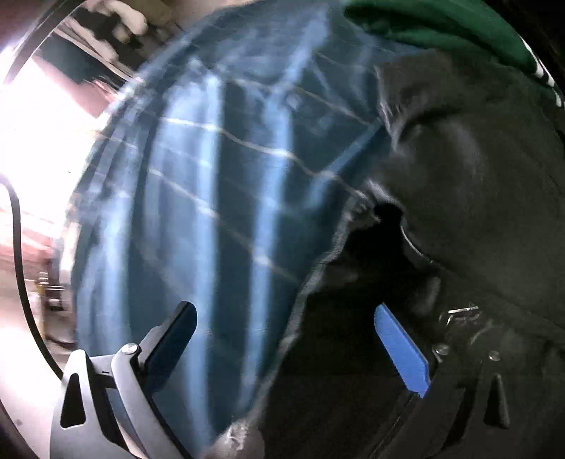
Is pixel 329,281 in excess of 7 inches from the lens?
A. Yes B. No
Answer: B
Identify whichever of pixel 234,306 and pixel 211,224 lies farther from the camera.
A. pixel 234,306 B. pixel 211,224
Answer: B
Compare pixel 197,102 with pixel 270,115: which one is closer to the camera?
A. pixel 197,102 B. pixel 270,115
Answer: B
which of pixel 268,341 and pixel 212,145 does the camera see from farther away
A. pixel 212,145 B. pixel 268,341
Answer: A
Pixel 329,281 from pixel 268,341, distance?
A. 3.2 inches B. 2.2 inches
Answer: B
